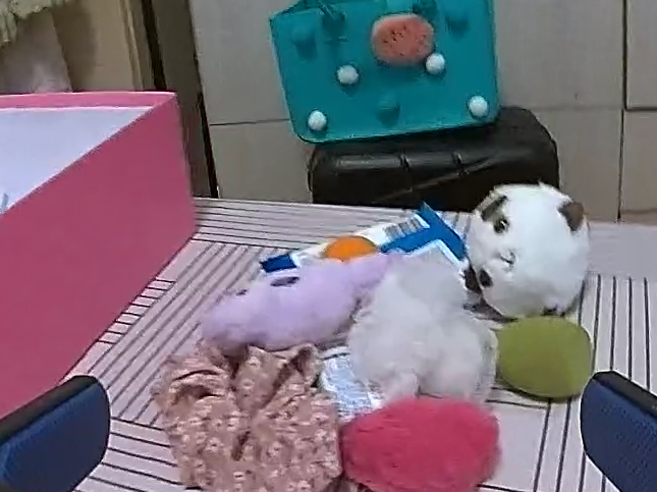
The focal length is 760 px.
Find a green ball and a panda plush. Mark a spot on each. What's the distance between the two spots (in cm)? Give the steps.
Green ball: at (546, 358), depth ~ 34.4 cm
Panda plush: at (531, 251), depth ~ 38.7 cm
Gap across the image ~ 4.8 cm
Depth gap = 38.7 - 34.4 = 4.3 cm
Straight-line distance = sqrt(gap across the image**2 + depth gap**2) = sqrt(4.8**2 + 4.3**2) = 6.4 cm
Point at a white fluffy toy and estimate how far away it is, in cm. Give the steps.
Pixel: (419, 337)
Edge pixels: (352, 326), (491, 329)
Apparent span = sqrt((491 - 352)**2 + (329 - 326)**2) = 139 px
True span ~ 6.5 cm
Distance from the camera = focal length * true span / apparent span = 760 * 6.5 / 139 = 35.5 cm
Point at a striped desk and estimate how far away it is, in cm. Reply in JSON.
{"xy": [643, 322], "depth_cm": 40.9}
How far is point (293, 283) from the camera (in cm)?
36.6
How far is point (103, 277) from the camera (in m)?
0.44
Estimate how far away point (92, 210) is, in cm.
42.6
